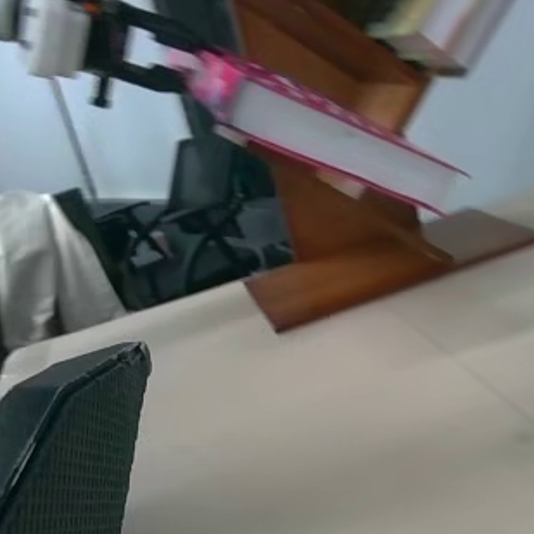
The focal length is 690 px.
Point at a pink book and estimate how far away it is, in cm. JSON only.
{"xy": [258, 106], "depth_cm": 49.4}
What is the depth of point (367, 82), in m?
0.714
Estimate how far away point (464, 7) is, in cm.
54.7
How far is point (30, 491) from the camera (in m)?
0.064
